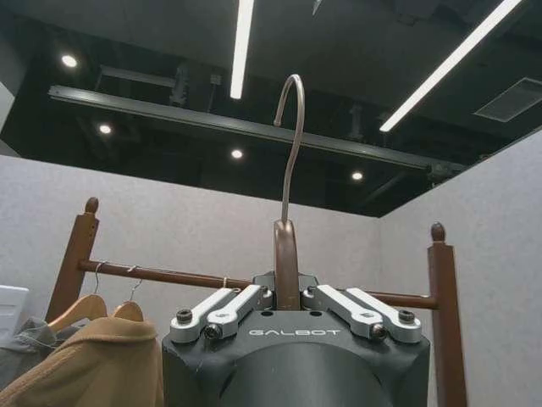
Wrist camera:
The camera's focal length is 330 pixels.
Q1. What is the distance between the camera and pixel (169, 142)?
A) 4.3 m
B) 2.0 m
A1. A) 4.3 m

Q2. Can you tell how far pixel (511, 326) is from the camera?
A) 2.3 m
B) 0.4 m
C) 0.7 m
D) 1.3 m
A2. D) 1.3 m

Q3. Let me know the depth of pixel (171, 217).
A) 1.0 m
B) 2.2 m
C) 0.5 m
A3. B) 2.2 m

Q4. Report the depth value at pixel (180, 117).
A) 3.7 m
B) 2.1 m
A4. A) 3.7 m

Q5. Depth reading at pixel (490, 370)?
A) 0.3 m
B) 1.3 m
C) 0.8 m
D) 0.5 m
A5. B) 1.3 m

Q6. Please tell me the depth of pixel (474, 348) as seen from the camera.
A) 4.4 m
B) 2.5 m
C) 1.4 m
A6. C) 1.4 m

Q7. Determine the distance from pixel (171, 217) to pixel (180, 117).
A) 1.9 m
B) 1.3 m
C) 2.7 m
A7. A) 1.9 m

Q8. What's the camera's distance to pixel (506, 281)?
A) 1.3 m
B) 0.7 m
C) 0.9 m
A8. A) 1.3 m

